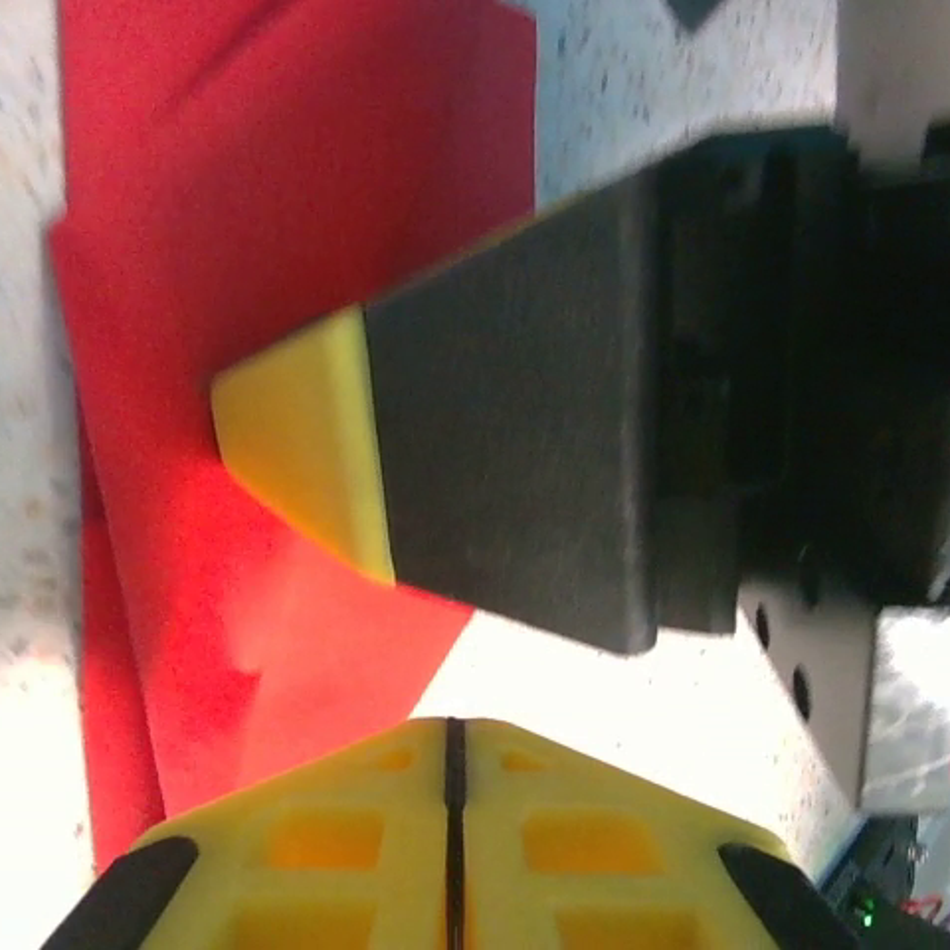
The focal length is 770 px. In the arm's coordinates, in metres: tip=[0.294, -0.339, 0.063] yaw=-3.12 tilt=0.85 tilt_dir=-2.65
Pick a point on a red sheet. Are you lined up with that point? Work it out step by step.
Red sheet: at (276, 157)
Going straight down, the gripper lands at: (241, 651)
Error right in the picture ≈ 0.009 m
Error up in the picture ≈ 0.081 m
Picture right, in the arm's axes = (cos(yaw), sin(yaw)) = (cos(-3.12), sin(-3.12)) = (-1.000, -0.022)
Picture up, in the arm's axes = (-sin(yaw), cos(yaw)) = (0.022, -1.000)
Move = error right × picture right + error up × picture up = 0.009 × (-1.000, -0.022) + 0.081 × (0.022, -1.000) = (-0.007, -0.081) m
Goal = tip + move = (0.294, -0.339) + (-0.007, -0.081) = (0.287, -0.420) m
Length of the move = √((-0.007)² + (-0.081)²) = 0.081 m
Lined up (within 0.02 m)? 0.081 ≥ 0.02, so no
